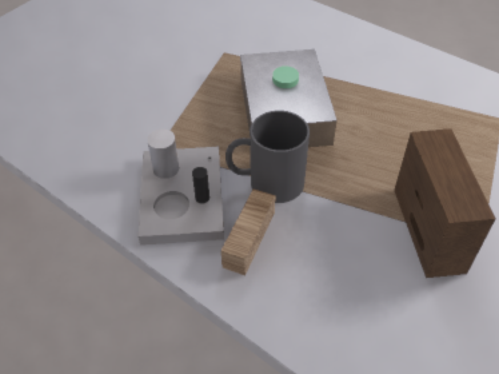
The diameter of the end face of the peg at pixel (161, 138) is 4.0 centimetres.
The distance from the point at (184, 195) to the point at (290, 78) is 26.8 centimetres.
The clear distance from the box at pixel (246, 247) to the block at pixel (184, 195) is 1.6 centimetres.
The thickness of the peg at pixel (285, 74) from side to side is 4.4 centimetres.
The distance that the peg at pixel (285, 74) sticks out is 1.2 centimetres.
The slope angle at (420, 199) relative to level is 90°.
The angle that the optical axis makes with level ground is 50°.
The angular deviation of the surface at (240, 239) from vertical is 90°.
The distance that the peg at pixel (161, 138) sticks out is 6.6 centimetres.
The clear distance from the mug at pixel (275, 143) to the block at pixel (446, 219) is 13.5 centimetres.
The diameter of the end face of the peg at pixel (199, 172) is 2.2 centimetres.
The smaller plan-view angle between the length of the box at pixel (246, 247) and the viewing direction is 22°.
